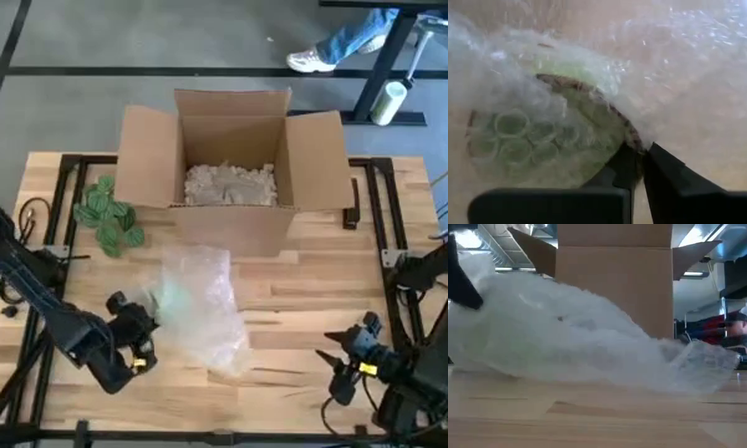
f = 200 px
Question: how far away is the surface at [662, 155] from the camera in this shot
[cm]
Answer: 8.0

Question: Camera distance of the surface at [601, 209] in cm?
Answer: 3.6

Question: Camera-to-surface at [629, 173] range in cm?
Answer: 6.8

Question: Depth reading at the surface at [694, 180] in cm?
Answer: 6.0

